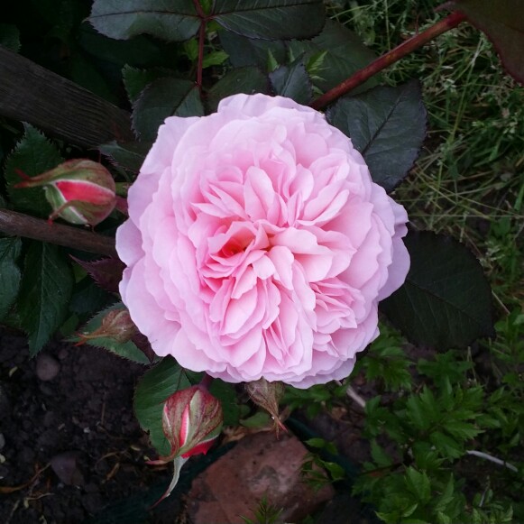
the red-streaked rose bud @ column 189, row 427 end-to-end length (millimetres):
47
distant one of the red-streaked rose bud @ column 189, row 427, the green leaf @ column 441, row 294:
green leaf
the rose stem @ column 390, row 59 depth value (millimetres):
306
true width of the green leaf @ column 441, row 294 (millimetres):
45
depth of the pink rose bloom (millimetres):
276
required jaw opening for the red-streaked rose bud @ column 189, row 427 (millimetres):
20
